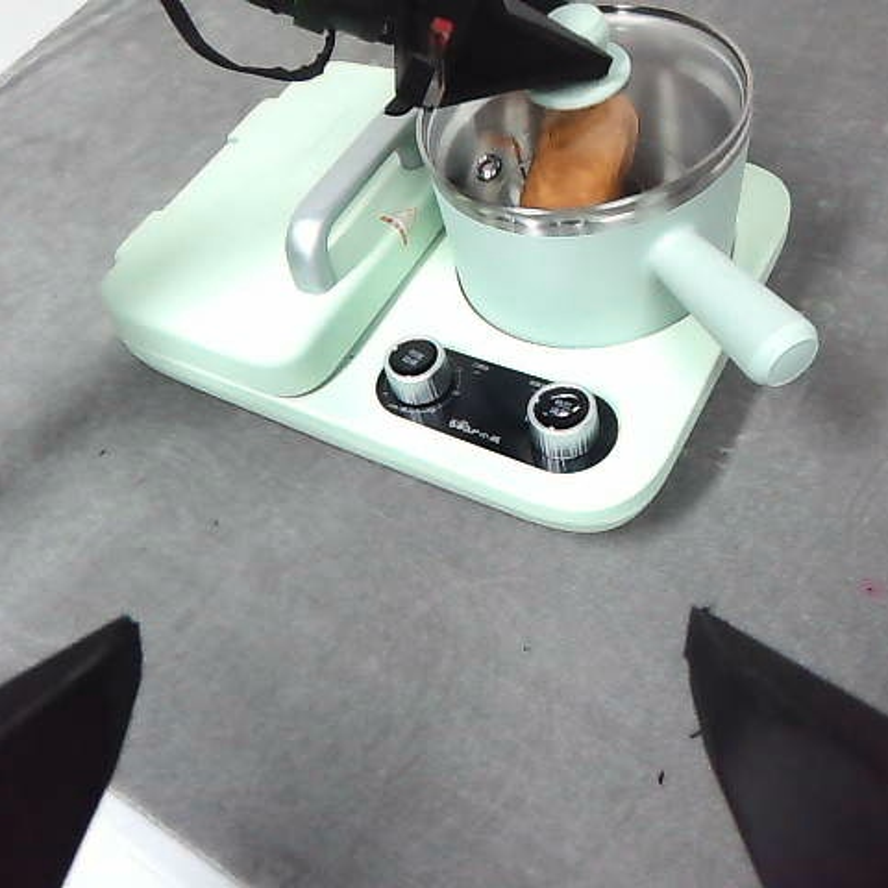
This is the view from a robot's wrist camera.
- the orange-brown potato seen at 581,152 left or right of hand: right
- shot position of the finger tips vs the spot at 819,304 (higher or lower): lower
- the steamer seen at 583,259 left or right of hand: right
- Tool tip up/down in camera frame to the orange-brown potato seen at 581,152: up
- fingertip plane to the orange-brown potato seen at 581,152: 318 millimeters
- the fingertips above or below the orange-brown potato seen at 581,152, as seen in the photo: below
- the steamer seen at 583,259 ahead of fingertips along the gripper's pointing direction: 284 millimeters
